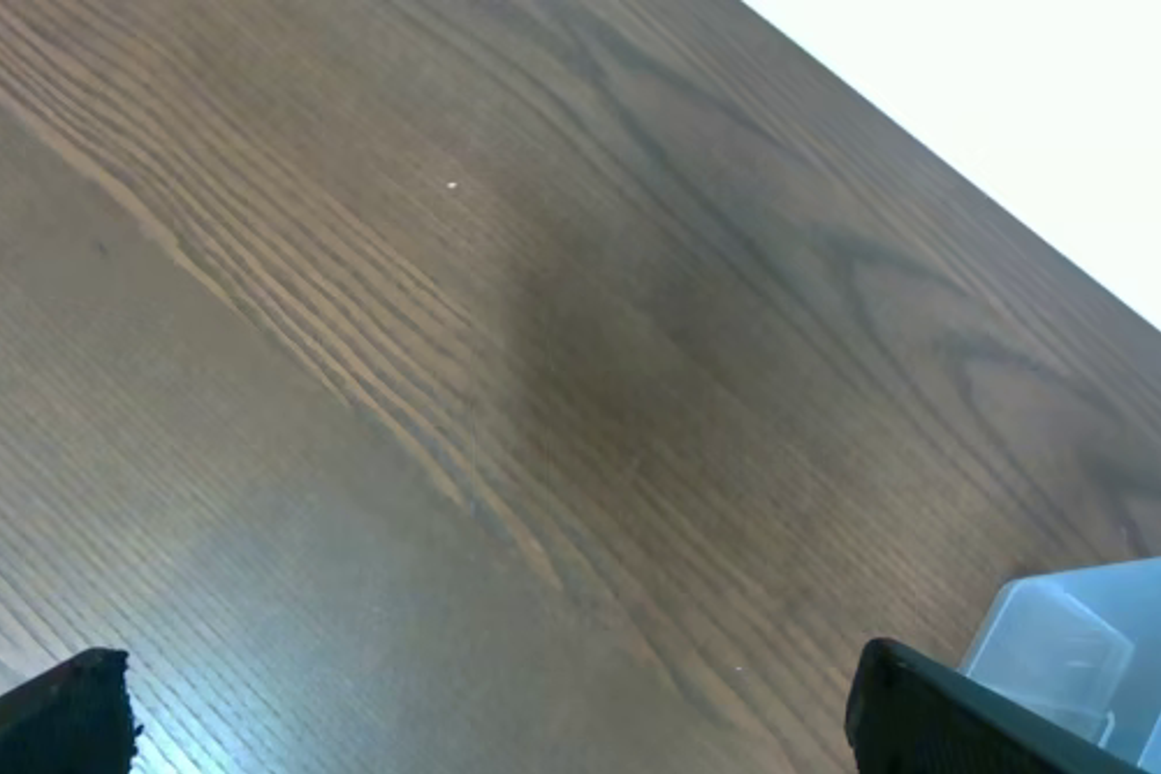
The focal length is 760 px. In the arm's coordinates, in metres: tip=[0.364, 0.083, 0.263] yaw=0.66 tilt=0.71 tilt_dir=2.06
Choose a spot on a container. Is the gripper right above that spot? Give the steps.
Container: at (1090, 650)
Going straight down, the gripper lands at: (392, 624)
Error right in the picture ≈ 0.365 m
Error up in the picture ≈ -0.014 m
Picture right, in the arm's axes = (cos(yaw), sin(yaw)) = (cos(0.66), sin(0.66)) = (0.790, 0.613)
Picture up, in the arm's axes = (-sin(yaw), cos(yaw)) = (-0.613, 0.790)
Move = error right · picture right + error up · picture up = 0.365 · (0.790, 0.613) + (-0.014) · (-0.613, 0.790) = (0.297, 0.213) m
New position = tip + move = (0.364, 0.083) + (0.297, 0.213) = (0.661, 0.296) m
Distance to move = √(0.297² + 0.213²) = 0.365 m
Lined up (within 0.02 m)? 0.365 ≥ 0.02, so no
